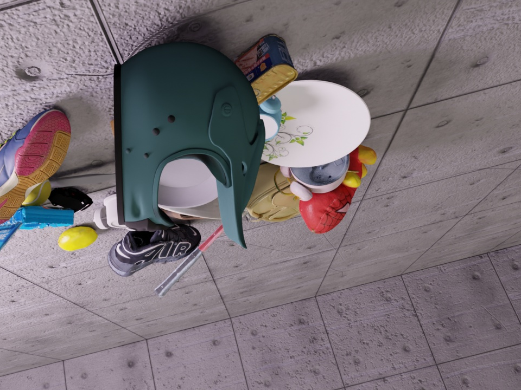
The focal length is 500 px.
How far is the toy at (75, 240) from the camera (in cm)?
118.2
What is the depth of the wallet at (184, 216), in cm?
116.8
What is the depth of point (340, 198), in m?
1.029
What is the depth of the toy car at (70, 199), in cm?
98.2
